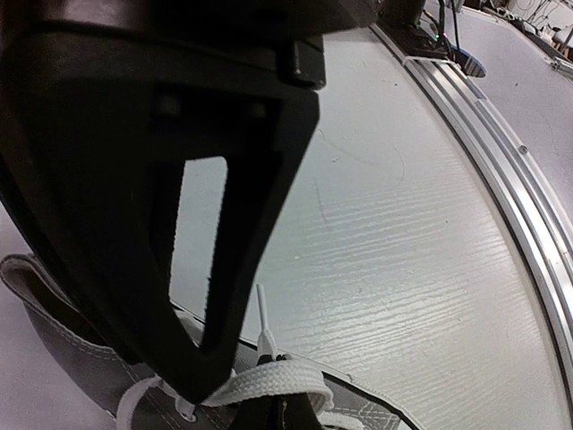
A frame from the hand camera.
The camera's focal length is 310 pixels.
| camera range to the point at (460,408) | 14.3 centimeters |
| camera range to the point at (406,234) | 21.1 centimeters |
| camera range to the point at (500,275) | 19.6 centimeters |
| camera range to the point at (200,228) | 20.3 centimeters |
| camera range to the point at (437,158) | 25.7 centimeters |
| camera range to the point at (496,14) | 83.2 centimeters |
